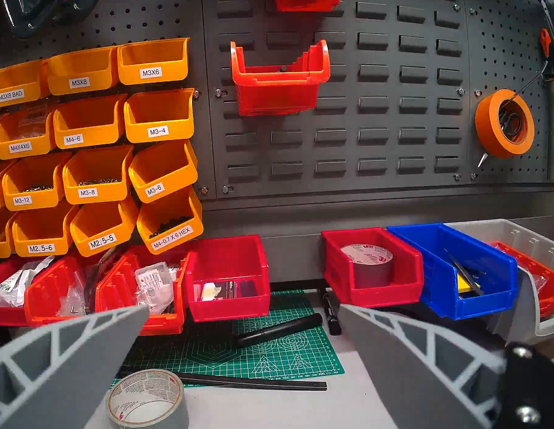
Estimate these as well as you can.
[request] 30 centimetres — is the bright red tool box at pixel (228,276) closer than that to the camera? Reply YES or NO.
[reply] NO.
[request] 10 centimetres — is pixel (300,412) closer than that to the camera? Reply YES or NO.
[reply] NO.
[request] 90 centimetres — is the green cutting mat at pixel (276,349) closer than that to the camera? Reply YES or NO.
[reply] YES.
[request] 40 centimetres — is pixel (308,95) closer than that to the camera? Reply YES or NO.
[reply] YES.
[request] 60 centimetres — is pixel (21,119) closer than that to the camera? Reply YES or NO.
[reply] YES.
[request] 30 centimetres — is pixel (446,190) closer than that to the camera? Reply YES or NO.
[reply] NO.
